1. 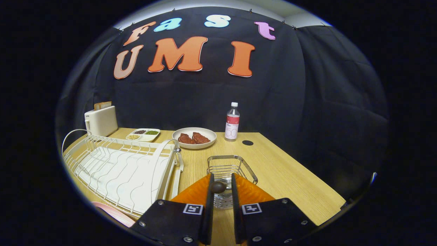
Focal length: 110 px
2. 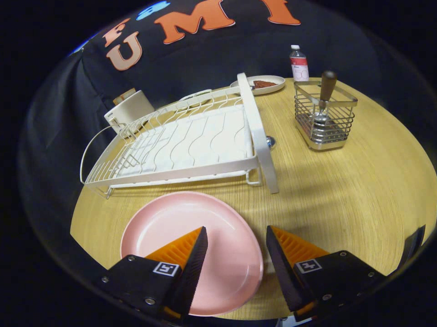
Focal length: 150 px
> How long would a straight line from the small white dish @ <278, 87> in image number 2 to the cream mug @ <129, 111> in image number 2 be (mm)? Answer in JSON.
{"value_mm": 497}
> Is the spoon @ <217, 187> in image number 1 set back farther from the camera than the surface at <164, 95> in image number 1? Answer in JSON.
{"value": false}
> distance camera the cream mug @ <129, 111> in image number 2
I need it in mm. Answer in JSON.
{"value_mm": 440}
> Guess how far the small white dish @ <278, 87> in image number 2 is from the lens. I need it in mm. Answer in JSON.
{"value_mm": 339}
